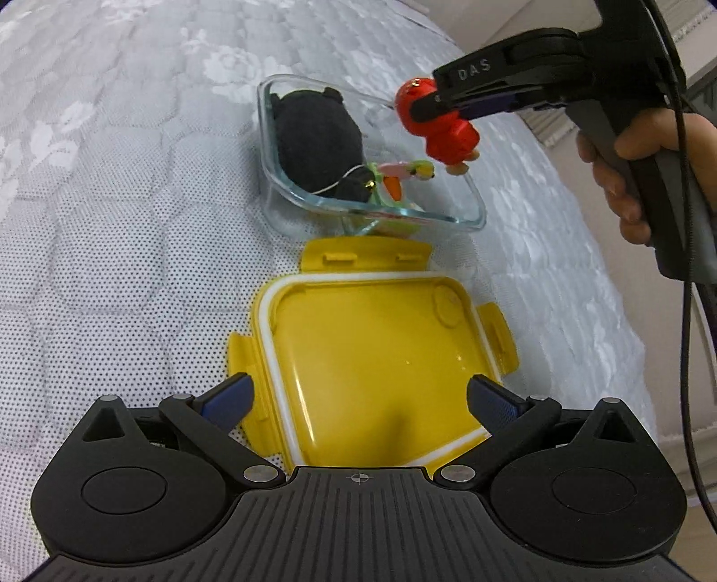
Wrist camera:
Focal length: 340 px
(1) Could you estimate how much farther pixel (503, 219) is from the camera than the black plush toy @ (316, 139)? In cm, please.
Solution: about 21.5 cm
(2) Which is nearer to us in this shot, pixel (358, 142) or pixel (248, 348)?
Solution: pixel (248, 348)
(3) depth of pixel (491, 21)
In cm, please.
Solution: about 103.2 cm
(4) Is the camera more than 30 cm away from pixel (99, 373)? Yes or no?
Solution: no
